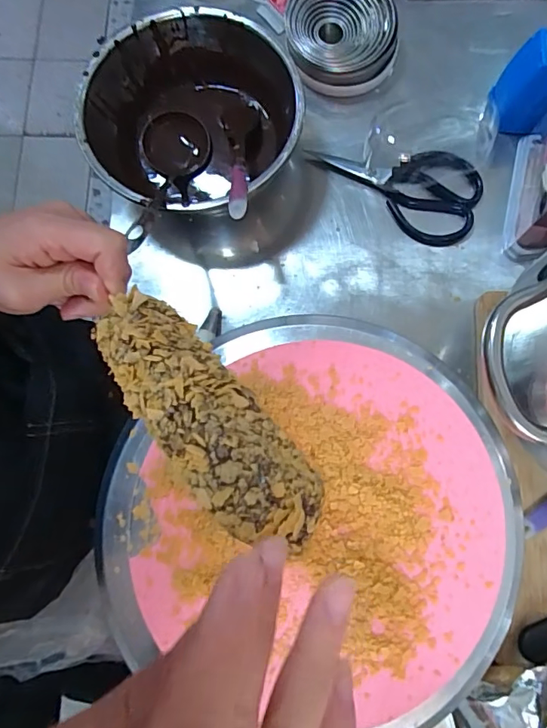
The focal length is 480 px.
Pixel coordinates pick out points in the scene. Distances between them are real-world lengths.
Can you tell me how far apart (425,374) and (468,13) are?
1.586 feet

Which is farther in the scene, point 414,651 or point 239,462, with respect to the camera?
point 414,651

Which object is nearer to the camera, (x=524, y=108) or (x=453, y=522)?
(x=453, y=522)

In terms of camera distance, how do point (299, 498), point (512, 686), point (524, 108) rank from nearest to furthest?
point (299, 498) → point (512, 686) → point (524, 108)

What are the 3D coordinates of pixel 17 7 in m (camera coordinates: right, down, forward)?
(-0.713, -1.027, 1.450)

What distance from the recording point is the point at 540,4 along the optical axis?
0.516 meters

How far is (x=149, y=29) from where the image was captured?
470mm

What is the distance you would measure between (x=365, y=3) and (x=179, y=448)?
519 mm

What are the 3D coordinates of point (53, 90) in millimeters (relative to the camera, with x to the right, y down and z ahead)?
(-587, -760, 1393)

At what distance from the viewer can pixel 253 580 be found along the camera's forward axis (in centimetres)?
14.3

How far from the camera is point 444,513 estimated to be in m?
0.324

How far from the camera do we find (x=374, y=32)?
1.609 feet

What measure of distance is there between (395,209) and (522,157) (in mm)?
153

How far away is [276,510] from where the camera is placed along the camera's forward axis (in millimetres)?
173

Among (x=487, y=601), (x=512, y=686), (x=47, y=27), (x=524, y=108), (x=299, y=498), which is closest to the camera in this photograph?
(x=299, y=498)

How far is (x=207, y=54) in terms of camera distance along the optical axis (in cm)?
49.2

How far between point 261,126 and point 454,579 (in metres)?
0.466

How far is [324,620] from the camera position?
14.8cm

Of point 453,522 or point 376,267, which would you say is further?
point 376,267

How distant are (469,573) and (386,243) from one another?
0.321 m

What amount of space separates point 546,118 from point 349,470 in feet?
1.362

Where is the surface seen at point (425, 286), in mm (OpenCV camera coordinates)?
(163, -81, 479)

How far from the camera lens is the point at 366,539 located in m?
0.327
